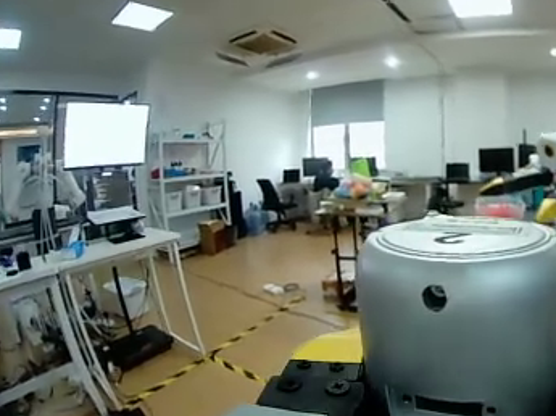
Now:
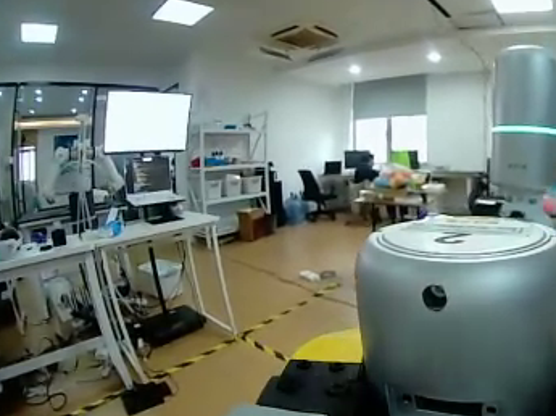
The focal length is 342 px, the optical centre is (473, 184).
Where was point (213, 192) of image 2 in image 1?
[173, 204]
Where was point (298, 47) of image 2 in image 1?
[256, 53]
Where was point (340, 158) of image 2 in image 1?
[299, 166]
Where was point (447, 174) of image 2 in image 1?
[405, 181]
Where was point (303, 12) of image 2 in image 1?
[262, 16]
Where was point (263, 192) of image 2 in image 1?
[223, 203]
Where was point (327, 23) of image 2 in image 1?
[286, 28]
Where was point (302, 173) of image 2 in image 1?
[261, 182]
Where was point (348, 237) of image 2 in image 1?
[310, 247]
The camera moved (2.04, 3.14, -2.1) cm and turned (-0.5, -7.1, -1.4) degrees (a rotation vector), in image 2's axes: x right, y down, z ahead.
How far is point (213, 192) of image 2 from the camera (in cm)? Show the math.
Match in image 1: (173, 204)
Lens distortion: too large to triangulate
Depth ≈ 336.5 cm
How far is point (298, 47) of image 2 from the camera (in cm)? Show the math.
Match in image 1: (256, 53)
Lens distortion: too large to triangulate
Depth ≈ 395.8 cm
